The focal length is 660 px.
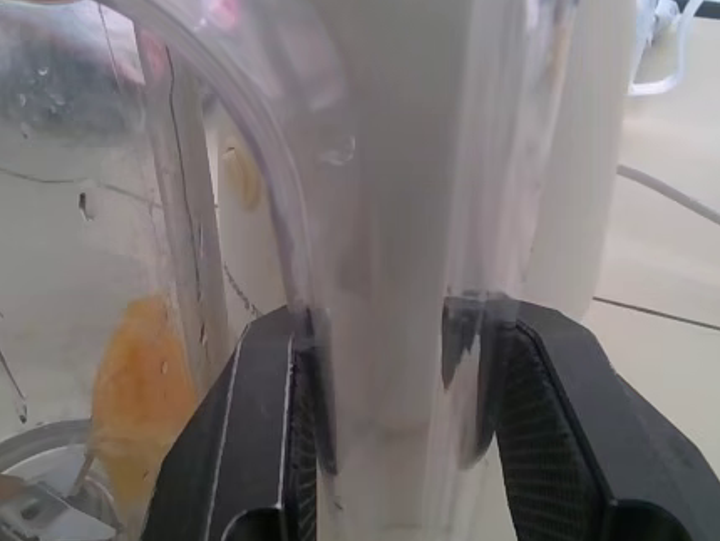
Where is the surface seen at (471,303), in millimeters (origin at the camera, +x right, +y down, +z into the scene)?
(13, 4, 79)

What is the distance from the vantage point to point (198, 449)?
63 millimetres

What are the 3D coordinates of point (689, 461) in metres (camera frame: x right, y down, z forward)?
(0.031, 0.018, 0.066)

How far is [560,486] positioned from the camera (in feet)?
0.22

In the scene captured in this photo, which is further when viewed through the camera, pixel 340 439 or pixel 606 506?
pixel 340 439

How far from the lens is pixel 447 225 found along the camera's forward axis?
0.245 feet

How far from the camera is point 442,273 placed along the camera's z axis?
0.250 ft

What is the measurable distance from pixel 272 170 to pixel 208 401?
0.03 m

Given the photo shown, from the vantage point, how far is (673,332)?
0.27 m

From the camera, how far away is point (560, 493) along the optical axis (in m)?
0.07

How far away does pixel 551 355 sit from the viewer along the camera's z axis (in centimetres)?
7.5

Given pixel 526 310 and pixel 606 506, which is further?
pixel 526 310

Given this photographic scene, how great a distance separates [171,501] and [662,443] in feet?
0.16

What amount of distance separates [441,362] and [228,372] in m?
0.03

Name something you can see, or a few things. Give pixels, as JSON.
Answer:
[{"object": "blender jar", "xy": [30, 298]}, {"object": "orange segment", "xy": [133, 382]}]

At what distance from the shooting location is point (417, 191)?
73mm
